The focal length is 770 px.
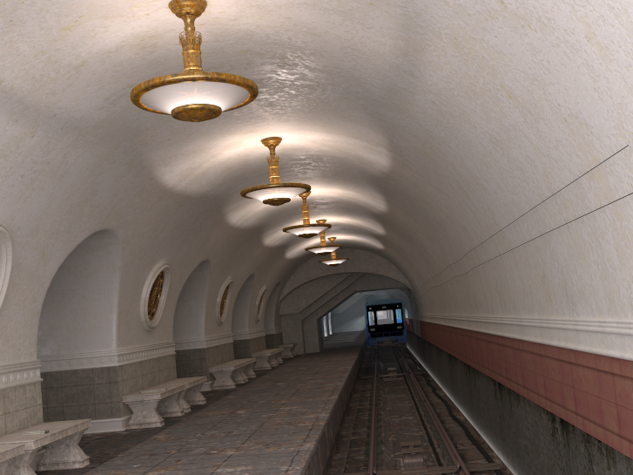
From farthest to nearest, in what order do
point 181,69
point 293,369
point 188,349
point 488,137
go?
point 293,369 → point 188,349 → point 181,69 → point 488,137

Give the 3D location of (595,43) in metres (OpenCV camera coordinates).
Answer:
(1.38, -0.95, 3.86)

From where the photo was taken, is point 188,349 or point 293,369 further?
point 293,369

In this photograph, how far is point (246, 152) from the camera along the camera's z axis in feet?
37.8

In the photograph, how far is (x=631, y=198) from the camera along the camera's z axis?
439cm

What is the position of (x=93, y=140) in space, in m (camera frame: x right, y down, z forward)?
(-2.36, -1.02, 8.20)

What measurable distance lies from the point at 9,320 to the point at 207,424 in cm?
403

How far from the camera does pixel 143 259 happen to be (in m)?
12.2

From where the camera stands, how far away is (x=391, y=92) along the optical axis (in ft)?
25.1

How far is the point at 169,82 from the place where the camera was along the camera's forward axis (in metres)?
5.71

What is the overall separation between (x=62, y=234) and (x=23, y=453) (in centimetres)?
286

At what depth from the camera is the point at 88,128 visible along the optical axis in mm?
7888

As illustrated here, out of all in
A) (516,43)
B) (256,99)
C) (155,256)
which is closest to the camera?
(516,43)

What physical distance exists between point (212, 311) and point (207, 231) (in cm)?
399

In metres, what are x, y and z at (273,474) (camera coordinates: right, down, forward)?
(-0.40, 2.22, 7.15)

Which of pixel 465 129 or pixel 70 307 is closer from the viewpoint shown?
pixel 465 129

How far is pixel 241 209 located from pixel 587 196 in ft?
35.2

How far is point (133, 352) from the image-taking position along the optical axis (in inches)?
488

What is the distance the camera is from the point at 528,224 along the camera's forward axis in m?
7.05

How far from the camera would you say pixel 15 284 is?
828cm

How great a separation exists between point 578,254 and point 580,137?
4.33 feet

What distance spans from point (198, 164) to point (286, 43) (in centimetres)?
428

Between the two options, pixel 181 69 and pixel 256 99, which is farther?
pixel 256 99
